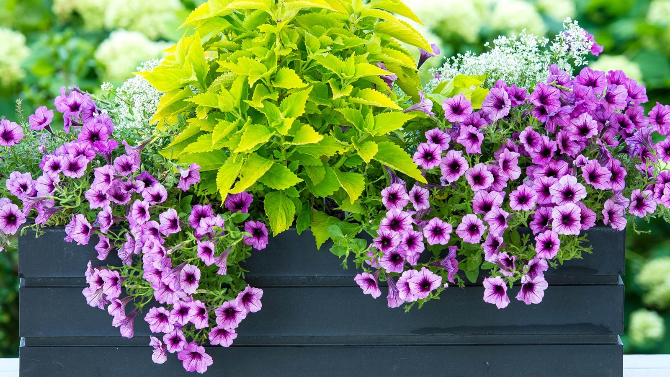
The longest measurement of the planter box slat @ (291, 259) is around 29.8 in.
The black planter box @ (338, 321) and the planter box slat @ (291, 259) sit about 3.9 in from each other.
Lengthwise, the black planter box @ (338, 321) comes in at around 29.7 in.
